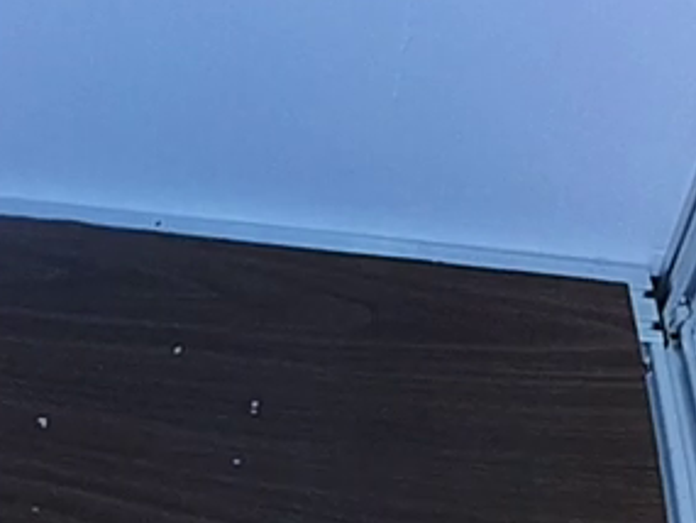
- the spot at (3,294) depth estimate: 19 inches.
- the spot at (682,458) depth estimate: 17 inches.
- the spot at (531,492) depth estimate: 16 inches.
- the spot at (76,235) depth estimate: 21 inches.
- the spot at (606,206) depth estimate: 21 inches.
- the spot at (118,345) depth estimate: 18 inches.
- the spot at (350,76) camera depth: 19 inches.
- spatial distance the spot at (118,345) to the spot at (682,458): 13 inches.
